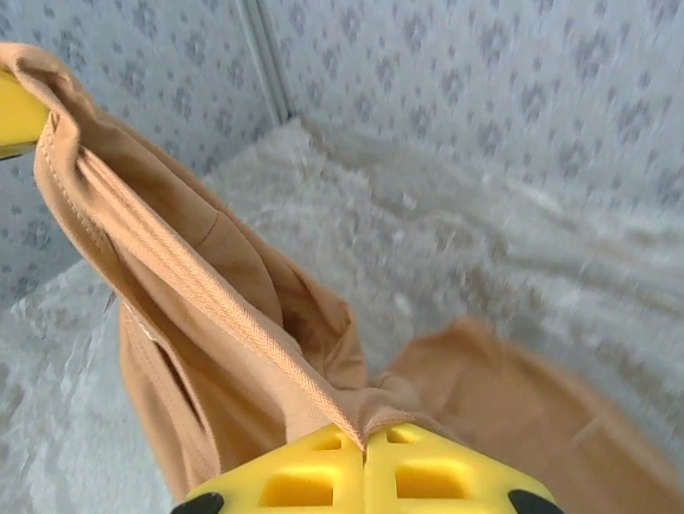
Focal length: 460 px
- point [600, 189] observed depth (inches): 22
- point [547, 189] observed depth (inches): 23
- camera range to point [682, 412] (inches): 14
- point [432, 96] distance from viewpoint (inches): 26
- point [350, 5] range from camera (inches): 26
